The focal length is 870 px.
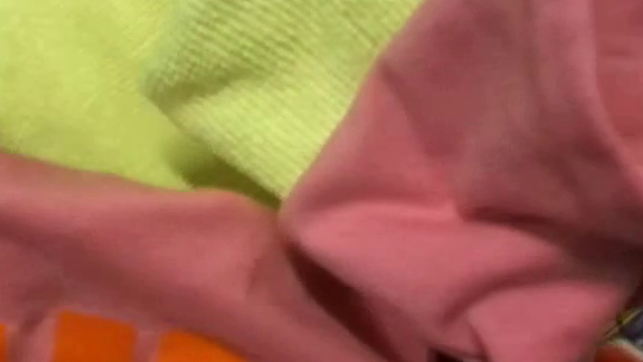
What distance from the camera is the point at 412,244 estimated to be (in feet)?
0.467

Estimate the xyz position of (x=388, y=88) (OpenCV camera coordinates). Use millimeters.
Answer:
(11, -15, 144)

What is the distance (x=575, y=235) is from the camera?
0.139m

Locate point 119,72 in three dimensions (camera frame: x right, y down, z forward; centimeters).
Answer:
(-4.4, -2.3, 19.4)

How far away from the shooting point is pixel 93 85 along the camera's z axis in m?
0.194

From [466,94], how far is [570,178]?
2.1 cm

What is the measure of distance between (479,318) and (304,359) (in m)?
0.038

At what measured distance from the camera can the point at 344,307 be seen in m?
0.161

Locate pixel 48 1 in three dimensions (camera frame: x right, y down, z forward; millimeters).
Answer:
(-59, -39, 196)

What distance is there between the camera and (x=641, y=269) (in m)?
0.140

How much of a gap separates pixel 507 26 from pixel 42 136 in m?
0.110

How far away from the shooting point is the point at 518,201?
0.454ft

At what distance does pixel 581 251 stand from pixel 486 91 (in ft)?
0.100

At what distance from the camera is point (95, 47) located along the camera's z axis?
19.5 cm

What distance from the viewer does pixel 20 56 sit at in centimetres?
19.5

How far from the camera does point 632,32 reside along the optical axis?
137mm
